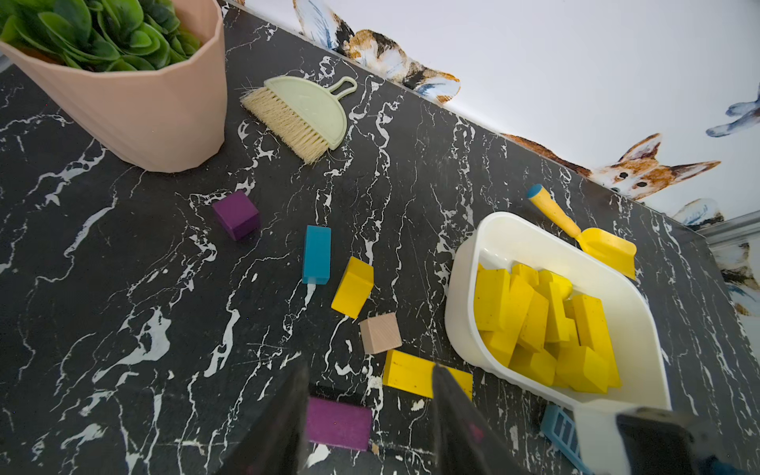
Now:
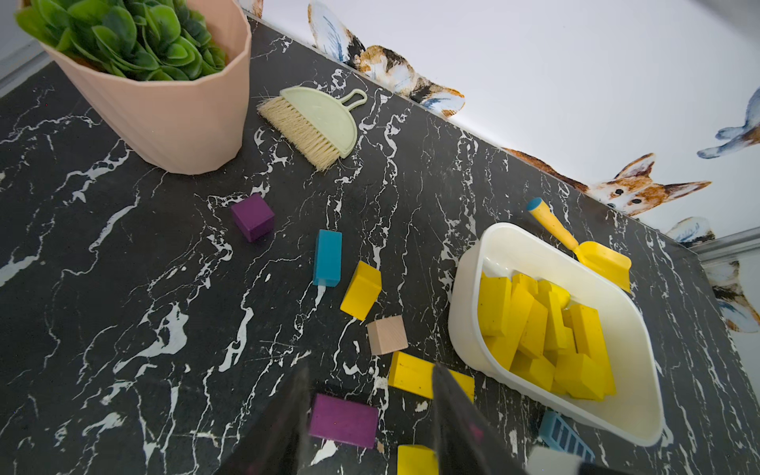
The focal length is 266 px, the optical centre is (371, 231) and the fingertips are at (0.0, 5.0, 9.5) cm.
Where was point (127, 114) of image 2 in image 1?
[89, 109]
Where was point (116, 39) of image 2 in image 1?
[70, 27]
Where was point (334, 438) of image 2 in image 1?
[326, 442]
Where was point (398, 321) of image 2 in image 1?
[391, 318]
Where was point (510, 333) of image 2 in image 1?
[508, 327]
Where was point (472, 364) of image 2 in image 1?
[470, 360]
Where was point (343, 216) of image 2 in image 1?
[333, 210]
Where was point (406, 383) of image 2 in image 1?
[401, 382]
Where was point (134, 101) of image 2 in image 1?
[94, 94]
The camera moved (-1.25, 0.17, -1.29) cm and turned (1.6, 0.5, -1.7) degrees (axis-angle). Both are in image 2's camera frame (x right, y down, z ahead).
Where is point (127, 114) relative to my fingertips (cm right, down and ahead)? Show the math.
In image 1: (89, 109)
Lens distortion: small
Without the rotation = (89, 109) rotated by (-1.6, -0.5, 1.7) degrees = (91, 109)
Shift in x = 91 − 127 = -36 px
Pixels from centre = 91 − 371 = -280 px
Depth = (focal length × move right − pixels from centre × move ahead) / shift = (266 × (-1.25) − (-280) × (-1.29)) / (-36) = (-332.5 − 361.2) / (-36) = -693.7 / (-36) = 19.3 cm
Right of the camera ≈ -17.8 cm
Down from the camera ≈ -7.9 cm
Offset = (right, down, depth) − fingertips = (-17.8, -7.9, 19.3) − (0.0, 5.0, 9.5) = (-17.8, -12.9, 9.8) cm
If I closed now, would that point be between the fingertips? no
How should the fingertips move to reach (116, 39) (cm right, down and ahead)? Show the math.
In image 1: (70, 27)
Lens distortion: small
Without the rotation = (70, 27) rotated by (-1.6, -0.5, 1.7) degrees = (77, 28)
Shift in x = 77 − 116 = -39 px
Pixels from centre = 77 − 371 = -294 px
Depth = (focal length × move right − pixels from centre × move ahead) / shift = (266 × (-1.25) − (-294) × (-1.29)) / (-39) = (-332.5 − 379.26) / (-39) = -711.76 / (-39) = 18.3 cm
Right of the camera ≈ -17.6 cm
Down from the camera ≈ -12.4 cm
Offset = (right, down, depth) − fingertips = (-17.6, -12.4, 18.3) − (0.0, 5.0, 9.5) = (-17.6, -17.4, 8.8) cm
If I closed now, would that point be between the fingertips? no
